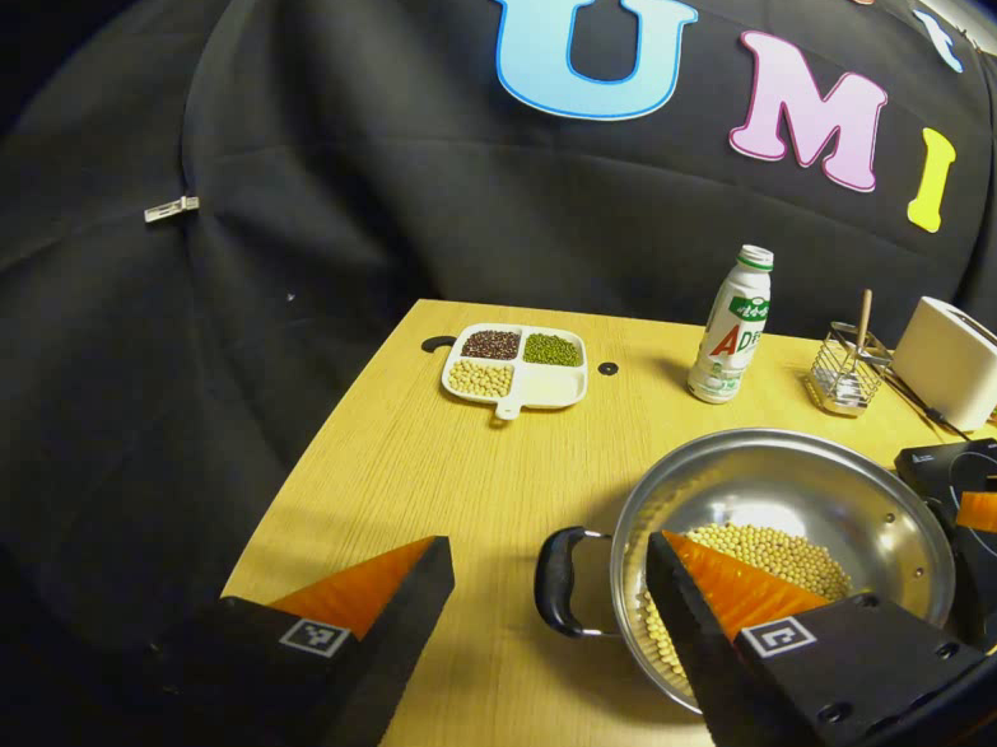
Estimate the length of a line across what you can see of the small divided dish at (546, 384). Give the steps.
Actual span ≈ 16.3 cm
Edge pixels: (444, 368), (587, 377)
Span in pixels = √((587 − 444)² + (377 − 368)²) = 143 px
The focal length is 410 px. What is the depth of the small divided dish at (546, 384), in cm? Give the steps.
Depth = focal length × actual span / span in pixels = 410 × 16.3 / 143 = 46.7 cm
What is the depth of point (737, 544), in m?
0.27
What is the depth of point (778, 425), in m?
0.42
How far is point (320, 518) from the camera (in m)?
0.26
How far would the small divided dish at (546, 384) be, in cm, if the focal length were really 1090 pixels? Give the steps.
Depth = focal length × actual span / span in pixels = 1090 × 16.3 / 143 = 124.2 cm
